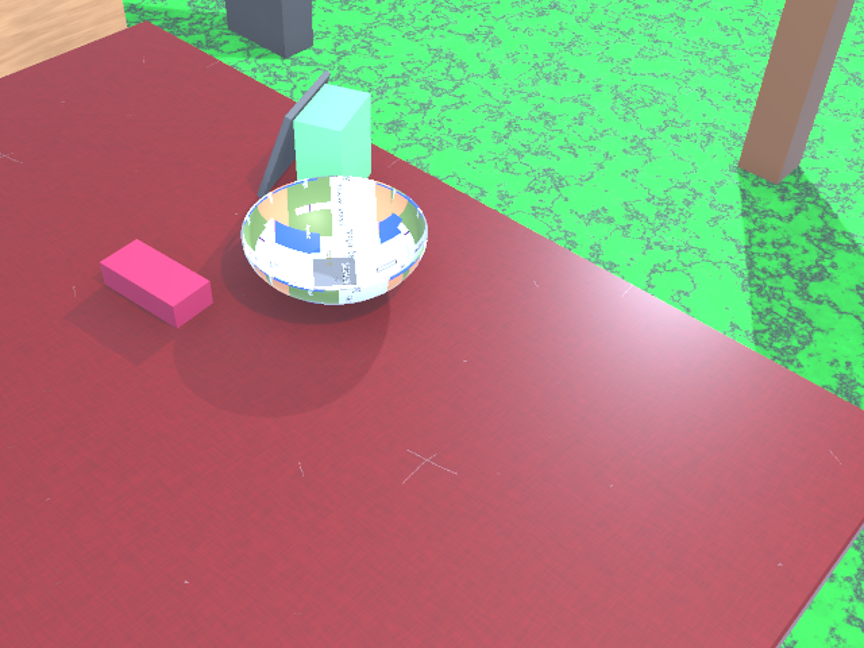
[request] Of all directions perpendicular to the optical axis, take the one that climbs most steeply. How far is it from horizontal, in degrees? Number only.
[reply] 47
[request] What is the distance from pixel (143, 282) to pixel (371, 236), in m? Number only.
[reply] 0.183
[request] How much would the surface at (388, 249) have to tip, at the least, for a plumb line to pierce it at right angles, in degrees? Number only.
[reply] 32
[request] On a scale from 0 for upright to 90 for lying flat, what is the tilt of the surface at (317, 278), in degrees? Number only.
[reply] 90
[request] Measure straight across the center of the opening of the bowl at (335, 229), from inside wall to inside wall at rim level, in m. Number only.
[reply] 0.139
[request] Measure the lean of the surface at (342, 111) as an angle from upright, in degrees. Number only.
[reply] 90
